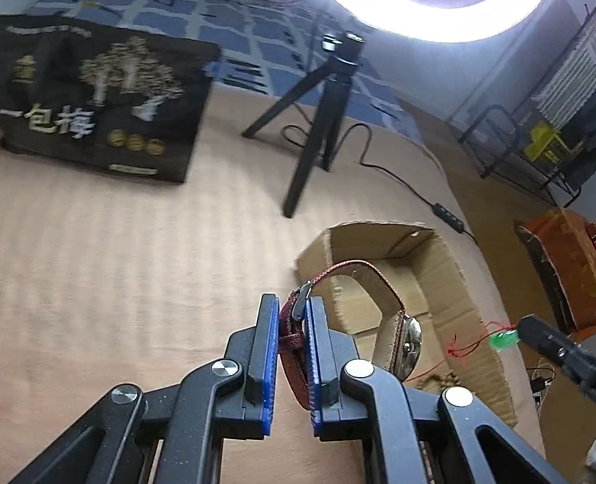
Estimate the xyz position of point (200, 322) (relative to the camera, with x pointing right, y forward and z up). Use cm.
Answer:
(-7.7, 24.7, -6.5)

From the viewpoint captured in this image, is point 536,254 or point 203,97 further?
point 536,254

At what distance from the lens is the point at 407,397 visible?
70 millimetres

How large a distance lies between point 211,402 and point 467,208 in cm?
151.1

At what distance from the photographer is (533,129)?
163.7 centimetres

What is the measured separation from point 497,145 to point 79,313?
104.26 inches

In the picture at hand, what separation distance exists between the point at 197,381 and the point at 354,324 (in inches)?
9.51

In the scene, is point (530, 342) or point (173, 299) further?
point (173, 299)

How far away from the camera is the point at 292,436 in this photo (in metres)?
0.223

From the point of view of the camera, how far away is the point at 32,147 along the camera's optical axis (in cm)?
23.5

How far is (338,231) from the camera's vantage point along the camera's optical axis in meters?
0.286

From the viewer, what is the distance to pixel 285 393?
24.2cm

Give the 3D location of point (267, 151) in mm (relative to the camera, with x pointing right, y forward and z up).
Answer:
(-39, 404, 116)

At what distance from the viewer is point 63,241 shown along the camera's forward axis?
223mm

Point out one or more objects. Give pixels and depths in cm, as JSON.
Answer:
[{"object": "black printed bag", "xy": [99, 117], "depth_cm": 23.8}, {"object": "brown-strapped wristwatch", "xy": [397, 320], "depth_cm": 13.0}, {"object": "open cardboard box", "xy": [457, 280], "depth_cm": 32.9}, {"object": "black tripod", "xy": [333, 101], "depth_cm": 30.2}]

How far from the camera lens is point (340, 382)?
3.09 inches

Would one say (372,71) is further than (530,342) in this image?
Yes

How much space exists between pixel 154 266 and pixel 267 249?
0.112m
